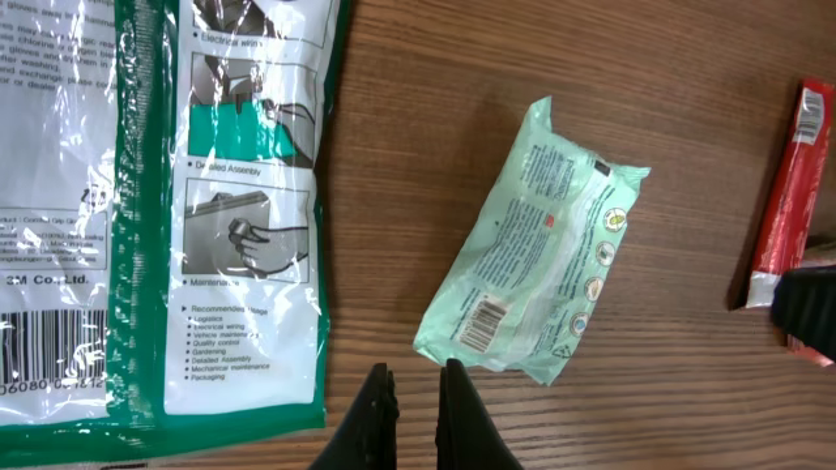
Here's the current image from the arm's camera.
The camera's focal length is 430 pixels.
The TCP must translate sideways to align with the barcode at [50, 338], by 0.135 m to the left.
Moving straight along its axis, the tool tip reaches the level of the pale green sachet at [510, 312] after 0.092 m.
The lateral shift required before the jaws line up with the pale green sachet is 0.043 m to the right.
